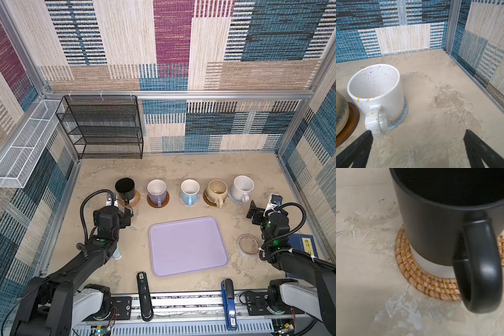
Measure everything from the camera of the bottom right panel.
Has the spot at pixel 470,214 got more than 20 cm of space between it and the camera? nope
Figure out whether the woven coaster seen at 420,280 or the spot at pixel 383,201 is nearer the camera. woven coaster seen at 420,280
Between the spot at pixel 380,253 and the spot at pixel 478,230, which is further from where the shot was taken? spot at pixel 380,253
So how far away from us is the spot at pixel 376,311 in this picture? Use centimetres. 18.8
farther from camera: the spot at pixel 369,266 or the spot at pixel 449,238? spot at pixel 369,266
